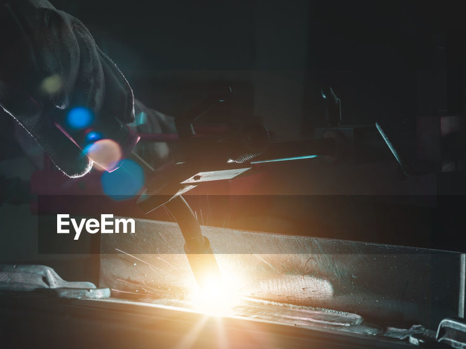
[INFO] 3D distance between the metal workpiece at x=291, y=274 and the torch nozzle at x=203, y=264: 8.5 cm.
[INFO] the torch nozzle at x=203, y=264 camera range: 59.2 cm.
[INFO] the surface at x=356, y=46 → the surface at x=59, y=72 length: 20.2 cm.
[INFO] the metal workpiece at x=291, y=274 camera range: 63.0 cm.
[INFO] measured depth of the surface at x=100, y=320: 54.0 cm.
